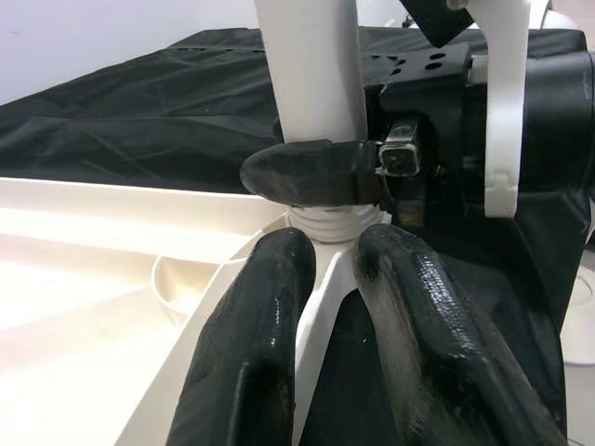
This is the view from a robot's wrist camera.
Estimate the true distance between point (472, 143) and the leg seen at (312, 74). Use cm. 6
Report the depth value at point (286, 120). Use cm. 15
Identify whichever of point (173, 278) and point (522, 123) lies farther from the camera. point (173, 278)
